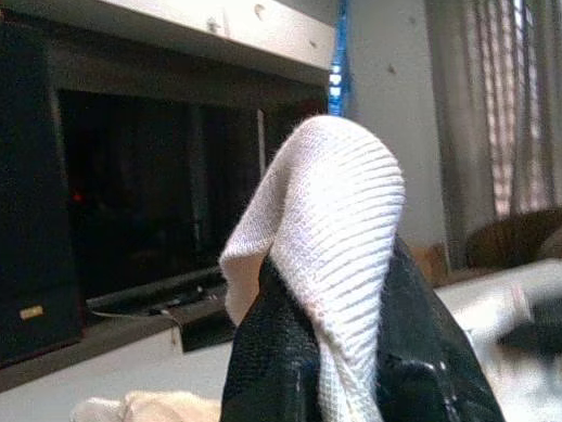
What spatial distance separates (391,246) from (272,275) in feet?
0.064

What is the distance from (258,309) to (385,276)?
2.0 cm

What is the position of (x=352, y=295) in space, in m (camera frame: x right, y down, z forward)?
(0.010, 0.012, 0.060)

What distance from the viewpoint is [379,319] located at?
0.202 feet

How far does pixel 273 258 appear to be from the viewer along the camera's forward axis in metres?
0.069

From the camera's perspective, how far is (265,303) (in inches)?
2.56

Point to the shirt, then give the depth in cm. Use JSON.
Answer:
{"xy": [327, 213], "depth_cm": 6.5}

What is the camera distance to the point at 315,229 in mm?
64

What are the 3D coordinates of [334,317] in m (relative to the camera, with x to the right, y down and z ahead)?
(0.007, 0.014, 0.058)

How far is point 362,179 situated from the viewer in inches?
2.64

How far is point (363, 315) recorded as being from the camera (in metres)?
0.060

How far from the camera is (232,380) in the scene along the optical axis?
0.062m

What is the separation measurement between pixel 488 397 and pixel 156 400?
0.393 m

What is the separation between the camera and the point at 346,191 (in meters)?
0.066
